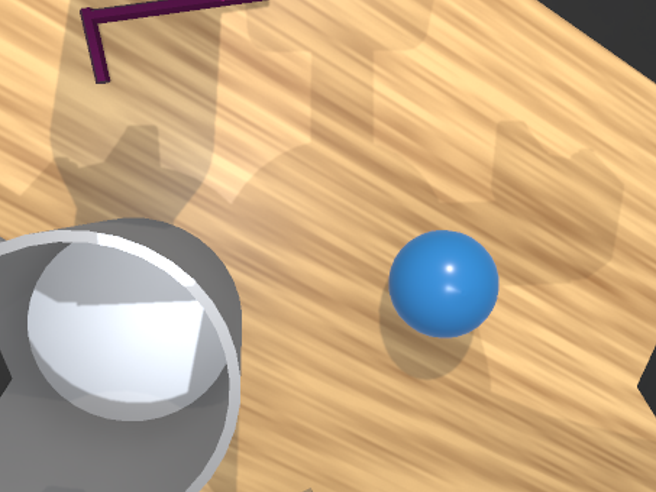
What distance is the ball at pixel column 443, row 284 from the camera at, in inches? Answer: 7.7
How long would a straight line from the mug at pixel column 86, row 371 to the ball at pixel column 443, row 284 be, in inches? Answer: 5.7
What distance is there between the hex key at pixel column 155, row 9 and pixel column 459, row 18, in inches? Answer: 4.8
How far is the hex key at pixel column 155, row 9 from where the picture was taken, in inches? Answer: 8.2
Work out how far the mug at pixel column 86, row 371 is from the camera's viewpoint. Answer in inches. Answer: 8.5
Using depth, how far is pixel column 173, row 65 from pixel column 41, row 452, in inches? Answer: 5.8
